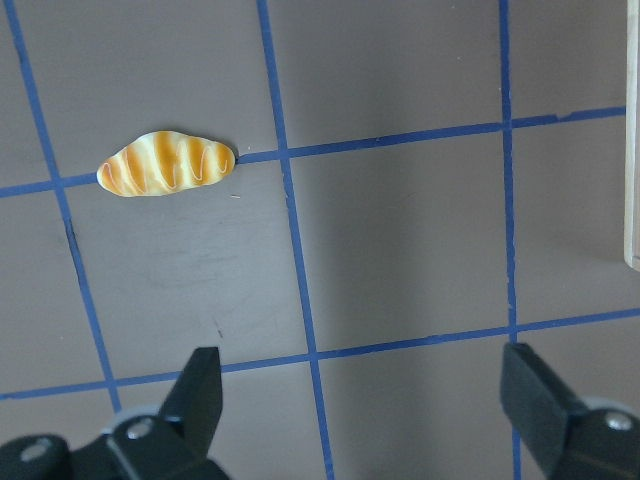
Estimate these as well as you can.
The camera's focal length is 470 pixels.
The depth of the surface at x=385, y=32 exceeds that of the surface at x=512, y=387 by three hundred forty-six millimetres.
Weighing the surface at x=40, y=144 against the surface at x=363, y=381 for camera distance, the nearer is the surface at x=40, y=144.
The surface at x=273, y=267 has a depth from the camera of five hundred thirty-nine millimetres.
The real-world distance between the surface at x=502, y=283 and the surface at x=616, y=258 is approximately one hundred thirty-seven millimetres.
